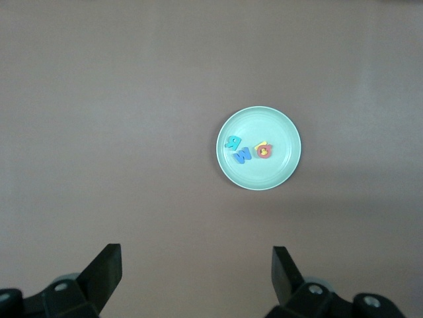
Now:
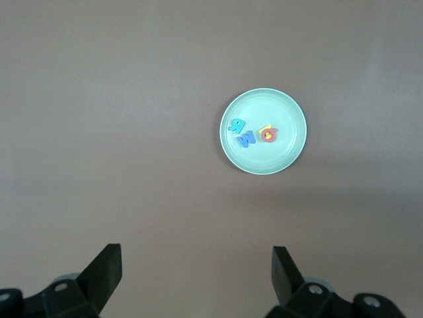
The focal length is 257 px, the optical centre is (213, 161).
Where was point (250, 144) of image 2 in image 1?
[246, 160]
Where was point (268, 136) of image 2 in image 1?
[263, 152]
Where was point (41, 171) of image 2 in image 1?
[41, 189]
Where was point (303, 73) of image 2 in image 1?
[296, 91]
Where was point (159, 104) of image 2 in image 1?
[157, 123]
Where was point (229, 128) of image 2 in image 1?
[225, 145]
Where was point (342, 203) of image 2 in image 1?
[339, 217]
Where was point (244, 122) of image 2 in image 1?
[240, 139]
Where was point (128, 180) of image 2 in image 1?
[127, 197]
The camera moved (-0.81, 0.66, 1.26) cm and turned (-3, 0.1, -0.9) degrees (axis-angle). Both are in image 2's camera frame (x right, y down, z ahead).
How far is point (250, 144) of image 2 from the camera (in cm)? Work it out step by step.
Match in image 1: (246, 160)
Lens distortion: small
Corrected for the turn = (246, 160) rotated by (3, -0.1, 0.9) degrees = (246, 147)
Disparity in x = 246 - 250 = -4 px, too small to triangulate
Depth by eye: about 62.0 cm
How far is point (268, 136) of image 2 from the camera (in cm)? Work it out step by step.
Match in image 1: (263, 152)
Lens distortion: small
Corrected for the turn = (263, 152) rotated by (3, -0.1, 0.9) degrees = (263, 139)
Disparity in x = 263 - 268 = -5 px, too small to triangulate
Depth by eye: about 60.7 cm
